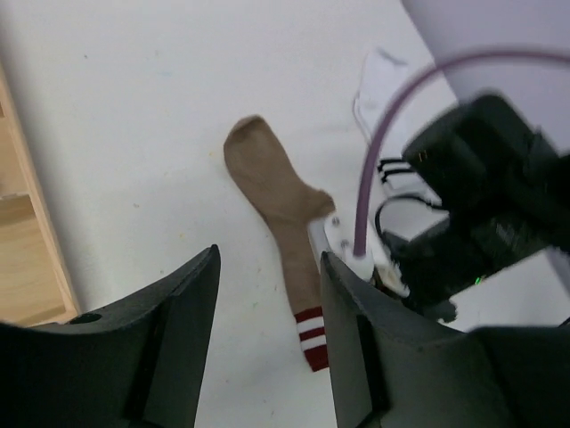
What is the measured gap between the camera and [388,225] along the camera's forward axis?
0.488m

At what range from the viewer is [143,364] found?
0.236 feet

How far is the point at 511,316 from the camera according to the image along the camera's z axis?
521mm

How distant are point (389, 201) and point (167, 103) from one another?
32.5 centimetres

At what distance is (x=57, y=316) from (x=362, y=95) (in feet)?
1.600

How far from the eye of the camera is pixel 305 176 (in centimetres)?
46.0

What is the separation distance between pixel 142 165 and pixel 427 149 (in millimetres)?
292

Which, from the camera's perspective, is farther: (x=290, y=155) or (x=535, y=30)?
(x=535, y=30)

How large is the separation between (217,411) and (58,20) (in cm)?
46.7

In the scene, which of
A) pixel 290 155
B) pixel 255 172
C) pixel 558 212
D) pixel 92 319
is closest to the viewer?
pixel 92 319

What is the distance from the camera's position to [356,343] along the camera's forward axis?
0.079m

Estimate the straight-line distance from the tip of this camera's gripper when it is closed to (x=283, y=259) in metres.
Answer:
0.258

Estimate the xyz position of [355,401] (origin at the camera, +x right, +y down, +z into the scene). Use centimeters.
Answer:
(1.6, 4.2, 7.9)

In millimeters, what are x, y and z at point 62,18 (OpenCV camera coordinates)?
(-261, -233, 407)

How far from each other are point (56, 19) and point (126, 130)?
0.162 metres

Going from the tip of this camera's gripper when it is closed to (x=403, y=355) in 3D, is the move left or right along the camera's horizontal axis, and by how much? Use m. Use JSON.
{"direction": "right", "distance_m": 0.023}

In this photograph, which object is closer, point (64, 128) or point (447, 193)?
point (447, 193)

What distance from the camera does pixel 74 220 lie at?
1.104 feet

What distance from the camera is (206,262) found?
0.408ft

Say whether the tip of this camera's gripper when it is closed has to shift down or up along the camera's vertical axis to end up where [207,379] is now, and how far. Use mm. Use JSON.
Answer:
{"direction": "down", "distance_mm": 139}

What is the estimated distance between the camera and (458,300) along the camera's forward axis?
0.490m

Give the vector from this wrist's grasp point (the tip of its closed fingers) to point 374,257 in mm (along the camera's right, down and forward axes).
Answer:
(68, 10, 90)

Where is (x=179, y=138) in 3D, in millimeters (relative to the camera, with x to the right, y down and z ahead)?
(-123, -91, 410)

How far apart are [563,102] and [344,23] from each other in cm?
38.2

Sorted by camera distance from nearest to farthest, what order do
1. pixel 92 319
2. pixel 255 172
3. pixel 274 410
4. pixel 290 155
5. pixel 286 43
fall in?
pixel 92 319 < pixel 274 410 < pixel 255 172 < pixel 290 155 < pixel 286 43

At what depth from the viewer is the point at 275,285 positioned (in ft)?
1.292
